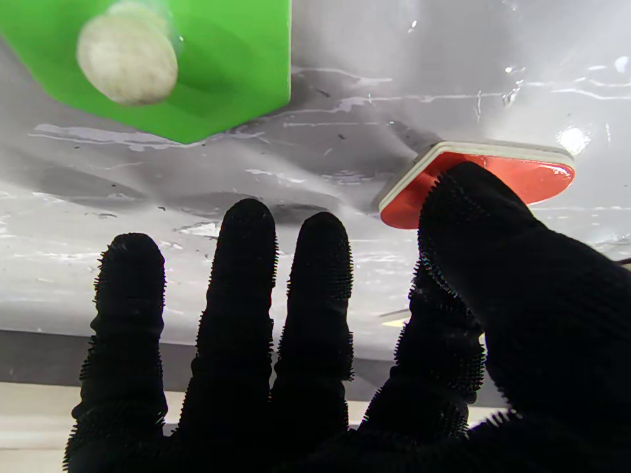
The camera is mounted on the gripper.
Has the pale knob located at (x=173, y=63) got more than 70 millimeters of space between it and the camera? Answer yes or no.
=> No.
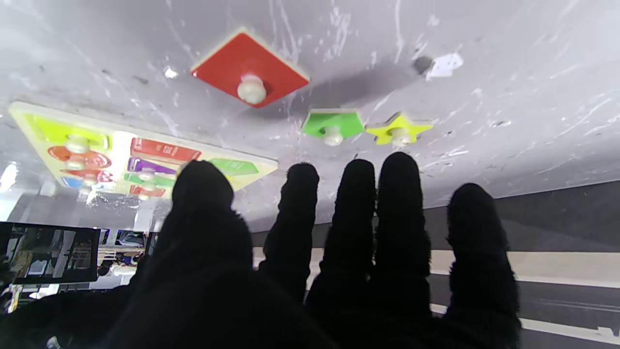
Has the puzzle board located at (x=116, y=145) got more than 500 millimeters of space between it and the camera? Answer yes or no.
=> No.
